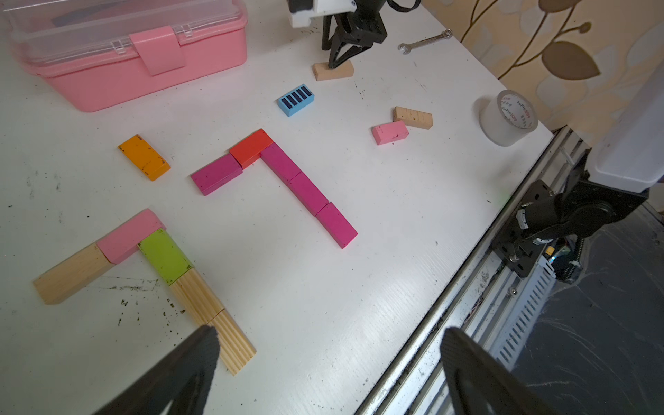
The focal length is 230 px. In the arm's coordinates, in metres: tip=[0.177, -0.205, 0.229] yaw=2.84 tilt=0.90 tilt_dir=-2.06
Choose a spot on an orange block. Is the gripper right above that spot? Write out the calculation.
Orange block: at (135, 147)
Where the gripper would land: (292, 321)
Offset right in the image ~ -0.216 m
Offset up in the image ~ 0.195 m
Image right, in the arm's axes = (cos(yaw), sin(yaw)) = (cos(2.84), sin(2.84)) = (-0.955, 0.297)
Image up, in the arm's axes = (-sin(yaw), cos(yaw)) = (-0.297, -0.955)
Move = offset right * image right + offset up * image up = -0.216 * (-0.955, 0.297) + 0.195 * (-0.297, -0.955) = (0.148, -0.250) m
New position = tip + move = (0.177, -0.205) + (0.148, -0.250) = (0.325, -0.455) m
Distance to move = sqrt(0.148**2 + (-0.250)**2) = 0.291 m
Lined up (within 0.02 m)? 0.291 >= 0.02, so no
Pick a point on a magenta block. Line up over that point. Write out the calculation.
Magenta block: at (215, 175)
Where the gripper would land: (292, 321)
Offset right in the image ~ -0.115 m
Offset up in the image ~ 0.170 m
Image right, in the arm's axes = (cos(yaw), sin(yaw)) = (cos(2.84), sin(2.84)) = (-0.955, 0.297)
Image up, in the arm's axes = (-sin(yaw), cos(yaw)) = (-0.297, -0.955)
Move = offset right * image right + offset up * image up = -0.115 * (-0.955, 0.297) + 0.170 * (-0.297, -0.955) = (0.059, -0.197) m
New position = tip + move = (0.177, -0.205) + (0.059, -0.197) = (0.236, -0.402) m
Distance to move = sqrt(0.059**2 + (-0.197)**2) = 0.206 m
Lined up before the move (within 0.02 m)? 0.206 >= 0.02, so no
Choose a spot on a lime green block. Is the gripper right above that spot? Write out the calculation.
Lime green block: at (164, 255)
Where the gripper would land: (292, 321)
Offset right in the image ~ -0.152 m
Offset up in the image ~ 0.068 m
Image right, in the arm's axes = (cos(yaw), sin(yaw)) = (cos(2.84), sin(2.84)) = (-0.955, 0.297)
Image up, in the arm's axes = (-sin(yaw), cos(yaw)) = (-0.297, -0.955)
Move = offset right * image right + offset up * image up = -0.152 * (-0.955, 0.297) + 0.068 * (-0.297, -0.955) = (0.125, -0.110) m
New position = tip + move = (0.177, -0.205) + (0.125, -0.110) = (0.302, -0.315) m
Distance to move = sqrt(0.125**2 + (-0.110)**2) = 0.167 m
Lined up (within 0.02 m)? 0.167 >= 0.02, so no
